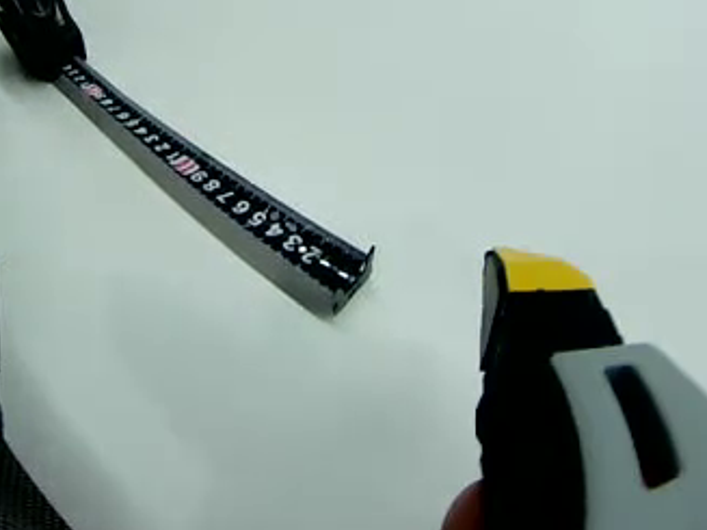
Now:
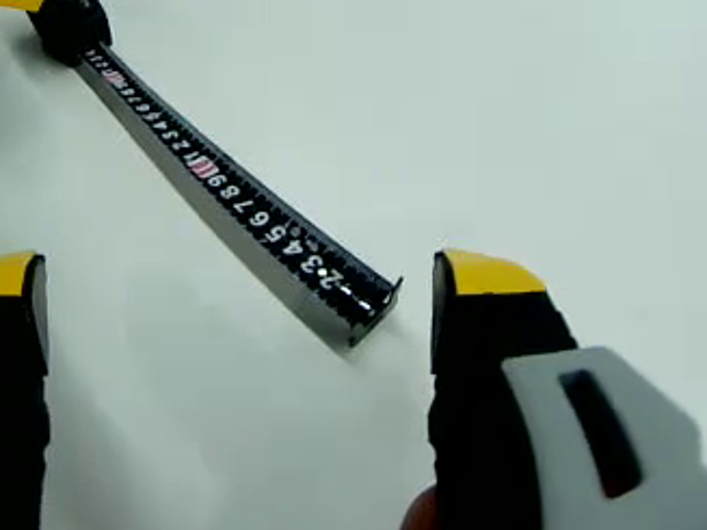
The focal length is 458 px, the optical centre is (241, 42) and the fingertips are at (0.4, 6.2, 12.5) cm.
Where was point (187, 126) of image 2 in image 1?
[165, 130]
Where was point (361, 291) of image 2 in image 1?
[339, 263]
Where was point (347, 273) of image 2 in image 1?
[324, 248]
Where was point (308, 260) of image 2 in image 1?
[288, 240]
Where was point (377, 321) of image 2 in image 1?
[356, 288]
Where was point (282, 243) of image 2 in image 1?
[263, 226]
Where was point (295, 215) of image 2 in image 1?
[273, 201]
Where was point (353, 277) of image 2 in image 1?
[330, 251]
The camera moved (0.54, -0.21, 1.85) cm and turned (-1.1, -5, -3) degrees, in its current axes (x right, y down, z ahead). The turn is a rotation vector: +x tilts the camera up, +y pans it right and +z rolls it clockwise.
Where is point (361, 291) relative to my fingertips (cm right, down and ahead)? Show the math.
Same point in image 1: (339, 263)
Lens distortion: too large to triangulate
Depth by eye ≈ 13.6 cm
Right of the camera ≈ 4.1 cm
Down from the camera ≈ 8.5 cm
Offset = (right, down, depth) - fingertips = (4.1, 8.5, 13.6) - (0.4, 6.2, 12.5) = (3.7, 2.3, 1.1) cm
Is that point where the fingertips would close? no
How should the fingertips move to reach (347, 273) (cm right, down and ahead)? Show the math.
Same point in image 1: (324, 248)
Lens distortion: too large to triangulate
Depth by eye ≈ 14.4 cm
Right of the camera ≈ 3.7 cm
Down from the camera ≈ 8.2 cm
Offset = (right, down, depth) - fingertips = (3.7, 8.2, 14.4) - (0.4, 6.2, 12.5) = (3.3, 2.0, 1.9) cm
Is that point where the fingertips would close? no
